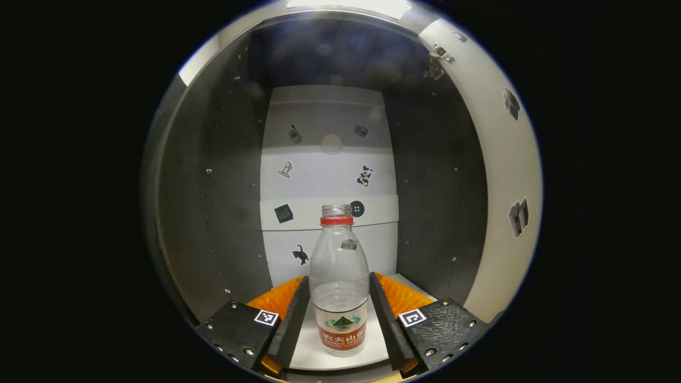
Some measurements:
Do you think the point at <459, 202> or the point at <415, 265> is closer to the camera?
point at <459, 202>
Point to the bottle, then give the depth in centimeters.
<339, 282>, 12.1 centimetres
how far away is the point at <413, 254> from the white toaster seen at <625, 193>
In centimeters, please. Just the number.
White toaster not found.
